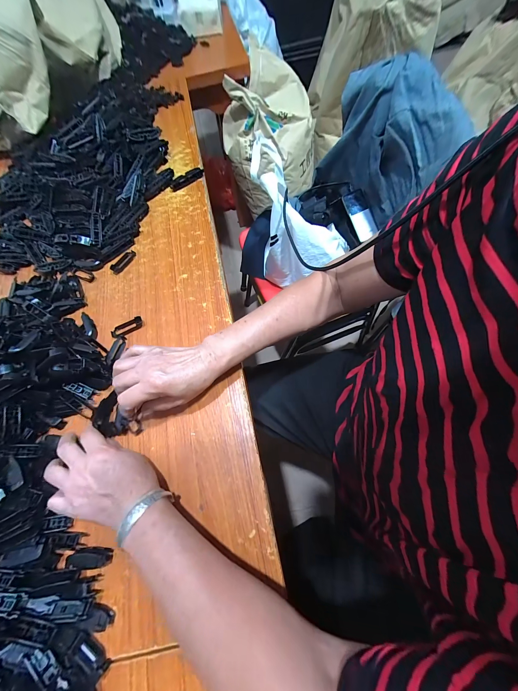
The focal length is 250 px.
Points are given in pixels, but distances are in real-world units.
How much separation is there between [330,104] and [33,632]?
1422mm

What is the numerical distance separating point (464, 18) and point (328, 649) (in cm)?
290.4

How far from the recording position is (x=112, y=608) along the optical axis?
28.5 centimetres

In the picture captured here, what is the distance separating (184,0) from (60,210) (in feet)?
3.071

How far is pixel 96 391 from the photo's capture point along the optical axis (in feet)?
1.266

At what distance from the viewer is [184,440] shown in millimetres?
351

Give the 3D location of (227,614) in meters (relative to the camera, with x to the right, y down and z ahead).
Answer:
(-0.026, 0.222, 0.204)

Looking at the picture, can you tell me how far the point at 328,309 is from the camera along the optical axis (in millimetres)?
364

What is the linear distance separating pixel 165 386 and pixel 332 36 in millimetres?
1724

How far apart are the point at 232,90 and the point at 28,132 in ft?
1.744

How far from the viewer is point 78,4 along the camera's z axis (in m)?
0.613

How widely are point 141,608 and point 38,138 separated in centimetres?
94.0

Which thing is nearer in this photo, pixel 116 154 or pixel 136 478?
pixel 136 478

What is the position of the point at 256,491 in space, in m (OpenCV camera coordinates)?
(-0.003, 0.188, 0.320)

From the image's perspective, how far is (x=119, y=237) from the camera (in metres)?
0.486

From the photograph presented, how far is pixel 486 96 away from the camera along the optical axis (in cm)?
120.2

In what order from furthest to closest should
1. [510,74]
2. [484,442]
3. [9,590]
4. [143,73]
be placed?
[510,74] → [143,73] → [9,590] → [484,442]

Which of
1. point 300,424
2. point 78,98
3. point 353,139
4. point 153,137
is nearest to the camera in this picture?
point 300,424

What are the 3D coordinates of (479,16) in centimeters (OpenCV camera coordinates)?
(137.4, -205.2, 154.4)

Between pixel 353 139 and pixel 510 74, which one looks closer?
pixel 353 139

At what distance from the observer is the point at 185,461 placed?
34.1 centimetres

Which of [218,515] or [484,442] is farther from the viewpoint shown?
[218,515]

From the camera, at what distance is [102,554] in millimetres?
301
